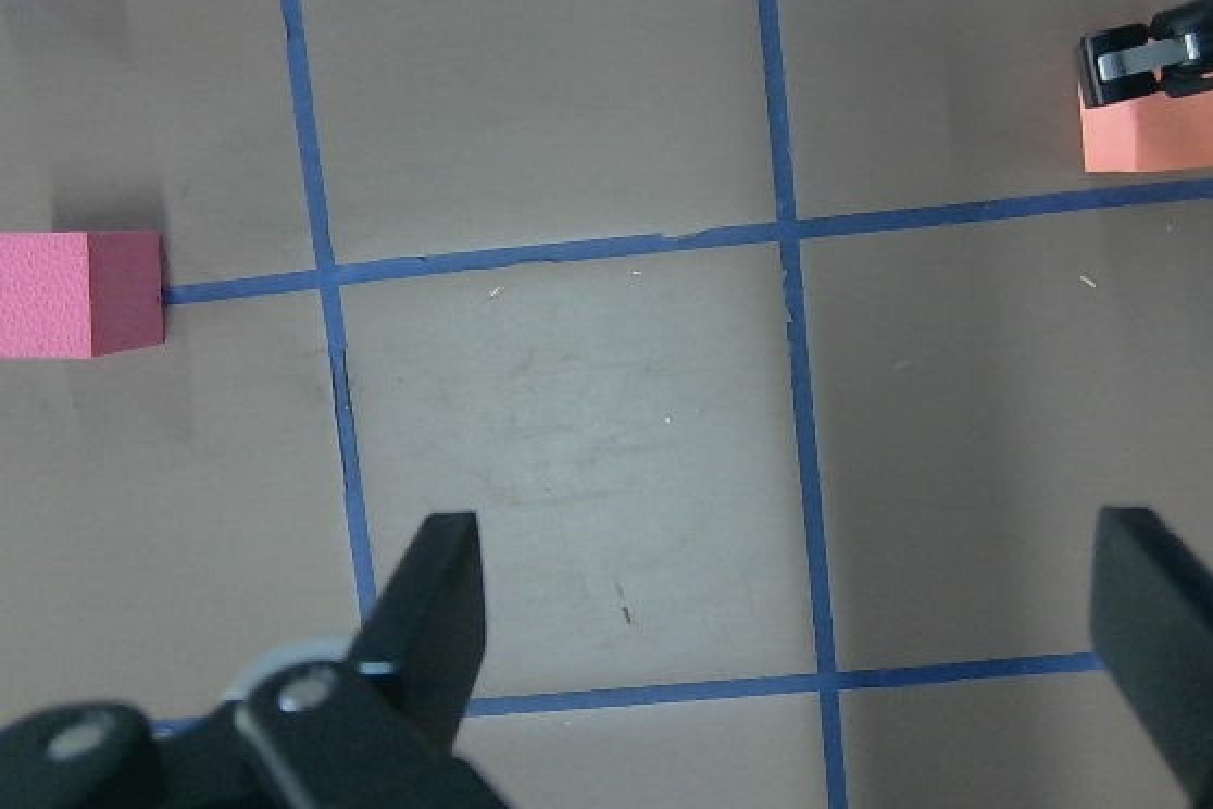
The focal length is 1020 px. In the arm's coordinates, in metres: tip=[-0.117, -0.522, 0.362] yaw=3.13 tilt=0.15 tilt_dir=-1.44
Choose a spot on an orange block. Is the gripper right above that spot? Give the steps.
Orange block: pixel (1209, 129)
Going straight down, the gripper lands at: (768, 316)
Error right in the image ≈ 0.193 m
Error up in the image ≈ 0.085 m
Image right, in the arm's axes = (cos(yaw), sin(yaw)) = (cos(3.13), sin(3.13)) = (-1.000, 0.012)
Image up, in the arm's axes = (-sin(yaw), cos(yaw)) = (-0.012, -1.000)
Move = error right × image right + error up × image up = 0.193 × (-1.000, 0.012) + 0.085 × (-0.012, -1.000) = (-0.194, -0.083) m
New position = tip + move = (-0.117, -0.522) + (-0.194, -0.083) = (-0.311, -0.605) m
Length of the move = √((-0.194)² + (-0.083)²) = 0.211 m
Lined up (within 0.02 m)? 0.211 ≥ 0.02, so no
